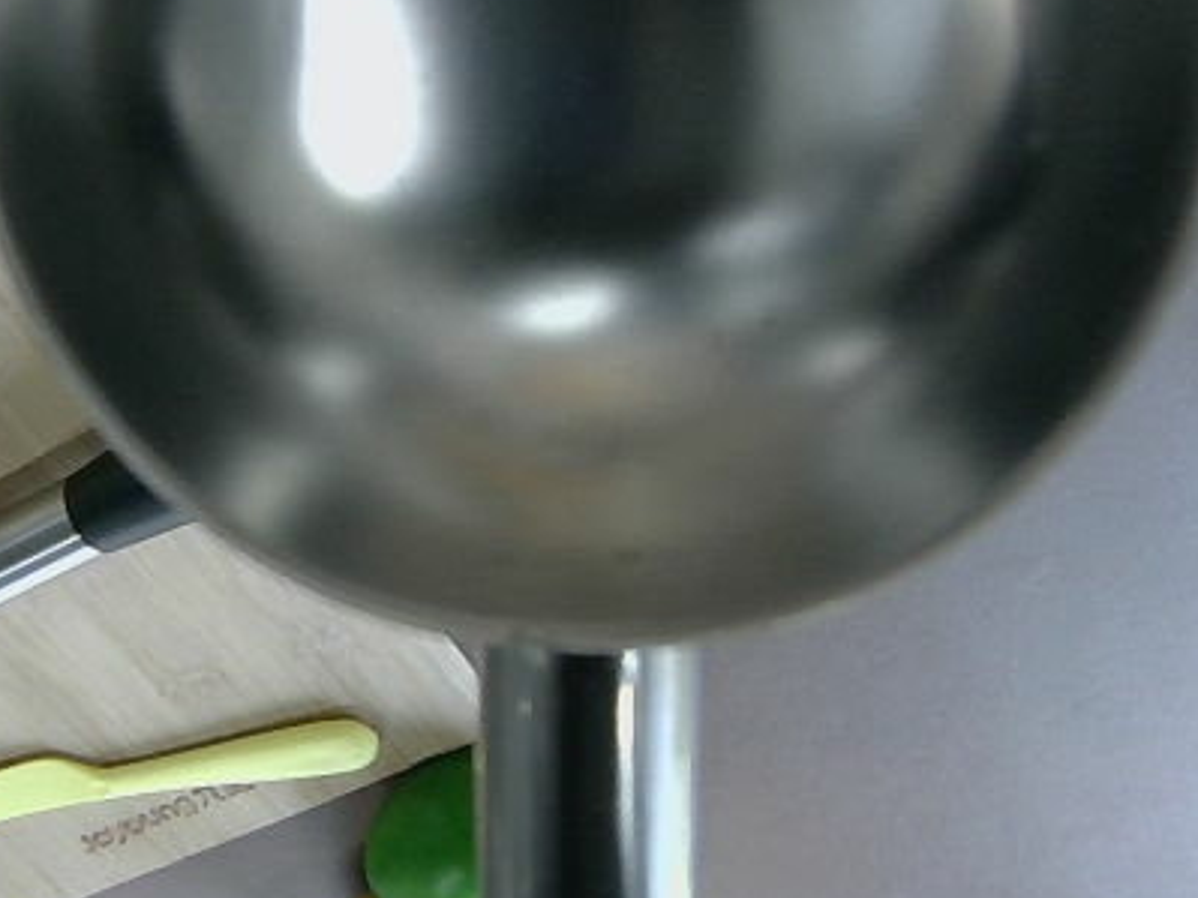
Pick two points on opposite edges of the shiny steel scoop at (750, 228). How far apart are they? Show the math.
Physical size ≈ 11.4 cm
Opposite edges: (10, 228), (1181, 228)
Size in the image = 1181 - 10 = 1171 px
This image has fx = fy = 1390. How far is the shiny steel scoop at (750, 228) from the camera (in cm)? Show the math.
Depth = focal length * physical size / size in the image = 1390 * 11.4 / 1171 = 13.5 cm
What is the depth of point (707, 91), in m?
0.124
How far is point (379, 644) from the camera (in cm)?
43.5
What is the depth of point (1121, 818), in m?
0.507
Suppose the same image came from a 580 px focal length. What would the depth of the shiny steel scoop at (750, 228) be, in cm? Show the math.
Depth = focal length * physical size / size in the image = 580 * 11.4 / 1171 = 5.6 cm
